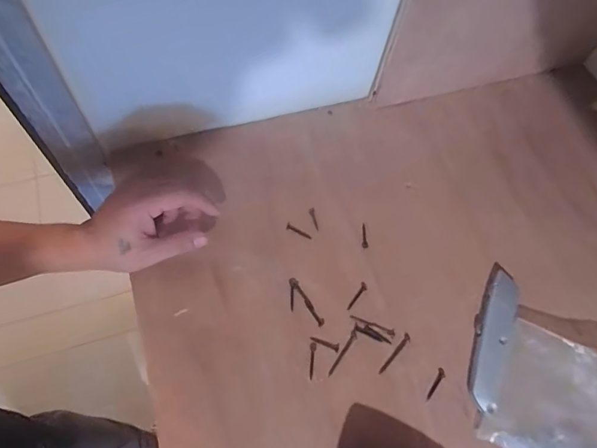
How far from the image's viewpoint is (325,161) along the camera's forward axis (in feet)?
1.840

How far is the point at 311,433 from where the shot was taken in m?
0.426

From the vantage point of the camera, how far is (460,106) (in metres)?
0.618

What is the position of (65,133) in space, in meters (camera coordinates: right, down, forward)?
(-0.254, -0.098, 0.470)

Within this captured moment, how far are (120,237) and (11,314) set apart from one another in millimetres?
1155

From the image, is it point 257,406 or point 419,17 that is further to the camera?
point 419,17

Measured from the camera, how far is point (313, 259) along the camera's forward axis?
19.89 inches

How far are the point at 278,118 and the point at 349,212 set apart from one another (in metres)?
0.161

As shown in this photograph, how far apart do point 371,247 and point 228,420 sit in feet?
0.787

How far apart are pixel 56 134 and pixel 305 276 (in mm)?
314

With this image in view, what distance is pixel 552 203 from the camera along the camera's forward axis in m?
0.566

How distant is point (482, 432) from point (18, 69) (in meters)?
0.554

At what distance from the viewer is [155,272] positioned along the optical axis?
1.585 ft

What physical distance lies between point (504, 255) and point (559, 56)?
1.040ft

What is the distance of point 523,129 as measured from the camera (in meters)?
0.615

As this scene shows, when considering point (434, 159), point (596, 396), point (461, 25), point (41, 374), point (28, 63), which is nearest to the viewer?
point (28, 63)

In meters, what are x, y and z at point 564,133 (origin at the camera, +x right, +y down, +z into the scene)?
(0.358, -0.121, 0.623)

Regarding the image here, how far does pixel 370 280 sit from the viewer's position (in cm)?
50.1

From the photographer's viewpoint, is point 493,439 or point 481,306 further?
point 481,306

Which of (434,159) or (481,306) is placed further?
(434,159)

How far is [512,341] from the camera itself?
463mm

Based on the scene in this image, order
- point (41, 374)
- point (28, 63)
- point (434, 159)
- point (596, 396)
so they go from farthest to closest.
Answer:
point (41, 374), point (434, 159), point (596, 396), point (28, 63)

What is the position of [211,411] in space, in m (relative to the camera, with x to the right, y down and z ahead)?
(-0.085, 0.182, 0.429)
